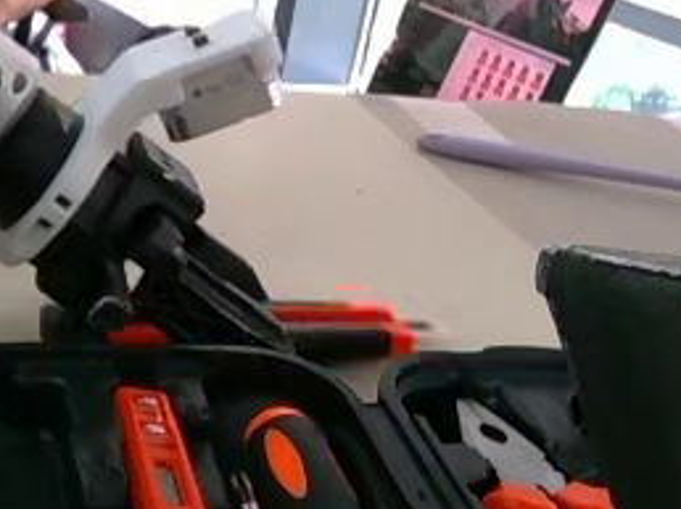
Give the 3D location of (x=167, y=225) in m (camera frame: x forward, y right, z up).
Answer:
(0.352, -0.059, 0.010)

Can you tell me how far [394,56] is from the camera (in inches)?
53.28

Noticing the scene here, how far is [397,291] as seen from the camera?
0.48 meters

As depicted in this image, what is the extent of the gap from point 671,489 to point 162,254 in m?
0.28

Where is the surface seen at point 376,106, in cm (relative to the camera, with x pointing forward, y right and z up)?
(75.6, 2.3, 10.6)

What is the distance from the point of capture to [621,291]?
96mm

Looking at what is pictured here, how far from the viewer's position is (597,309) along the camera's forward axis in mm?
101

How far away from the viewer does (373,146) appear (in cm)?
67.1

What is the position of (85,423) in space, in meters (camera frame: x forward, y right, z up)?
(0.293, -0.073, -0.048)

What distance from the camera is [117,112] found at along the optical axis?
1.066 feet

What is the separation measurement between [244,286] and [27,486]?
0.13 m

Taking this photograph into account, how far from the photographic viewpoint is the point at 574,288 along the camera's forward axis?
105mm

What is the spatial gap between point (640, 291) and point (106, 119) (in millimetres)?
256

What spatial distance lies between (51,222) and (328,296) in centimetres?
15.9

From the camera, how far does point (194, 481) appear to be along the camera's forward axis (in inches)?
11.02

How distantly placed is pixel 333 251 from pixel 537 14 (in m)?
0.71

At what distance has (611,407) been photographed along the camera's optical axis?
99 mm
